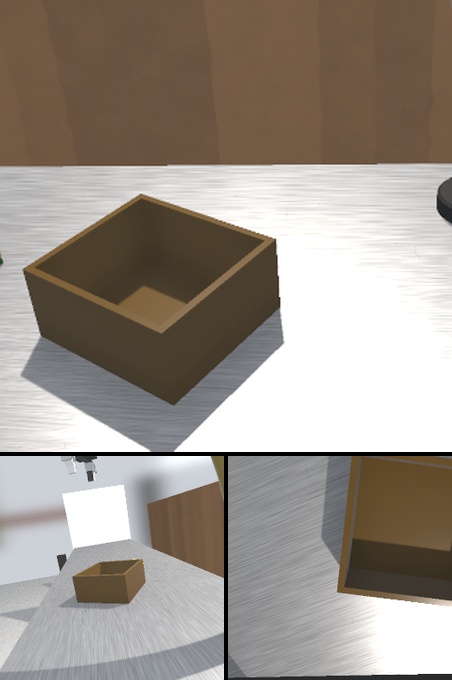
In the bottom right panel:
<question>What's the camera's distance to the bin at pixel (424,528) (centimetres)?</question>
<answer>That's 38.9 cm.</answer>
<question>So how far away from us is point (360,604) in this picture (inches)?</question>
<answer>About 16.9 in.</answer>
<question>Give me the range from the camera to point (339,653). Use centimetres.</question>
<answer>I'd say 45.5 cm.</answer>
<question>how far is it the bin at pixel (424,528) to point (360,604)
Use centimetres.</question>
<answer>Just about 13.0 cm.</answer>
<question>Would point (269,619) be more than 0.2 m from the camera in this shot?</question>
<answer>yes</answer>
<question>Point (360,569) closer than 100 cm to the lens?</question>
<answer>yes</answer>
